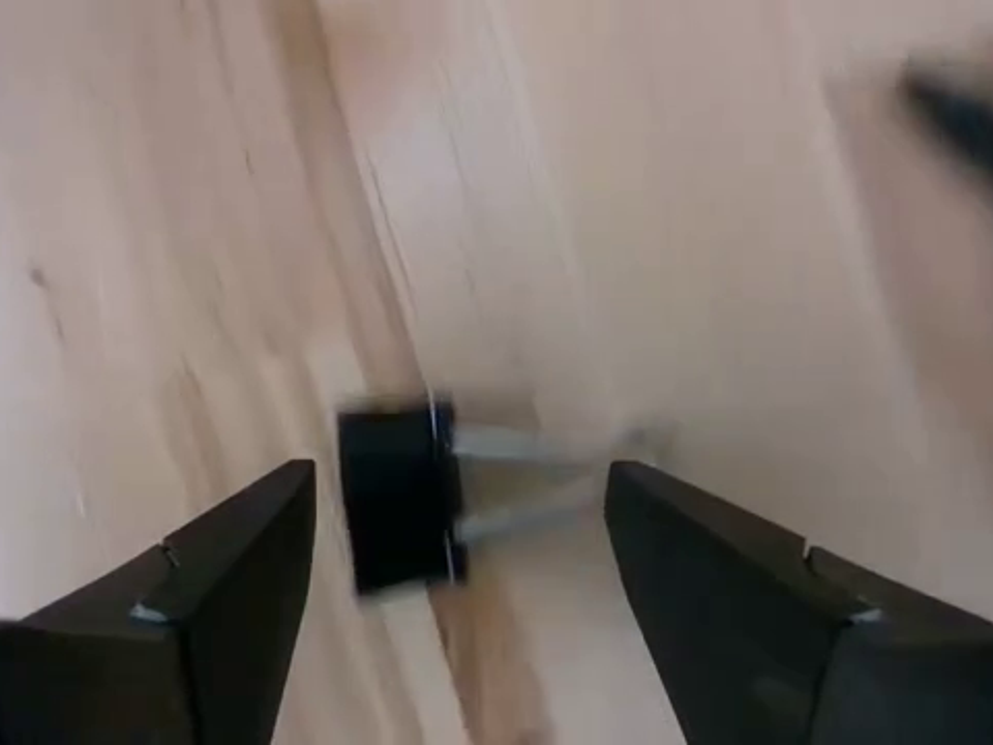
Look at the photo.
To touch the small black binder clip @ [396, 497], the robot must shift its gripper 1.4 centimeters to the left, 0.7 centimeters down and 1.2 centimeters forward.
